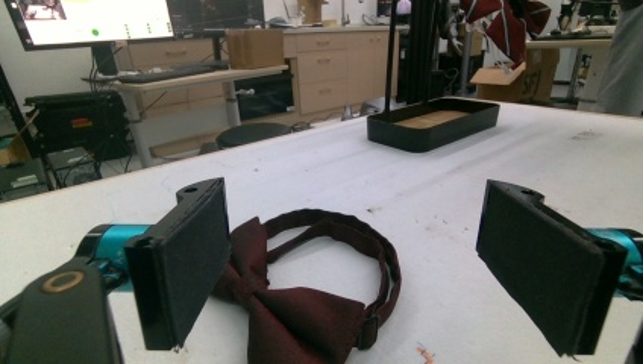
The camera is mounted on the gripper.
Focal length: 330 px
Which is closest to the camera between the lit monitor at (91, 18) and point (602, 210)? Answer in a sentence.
Of the lit monitor at (91, 18) and point (602, 210), the camera is closer to point (602, 210).
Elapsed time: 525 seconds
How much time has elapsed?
525 seconds have elapsed.
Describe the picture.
A gripper's two black jaws are open above a white table with a dark red bow tie on it, with a black tray-like stand behind and a cluttered room with drawers, a screen and cardboard boxes in the background.
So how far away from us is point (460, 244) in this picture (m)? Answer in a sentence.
The camera depth at point (460, 244) is 0.23 metres.
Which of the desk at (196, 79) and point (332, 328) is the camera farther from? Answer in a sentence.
Measured from the camera, the farther of the desk at (196, 79) and point (332, 328) is the desk at (196, 79).
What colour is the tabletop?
The tabletop is white.
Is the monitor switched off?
No, the monitor is lit.
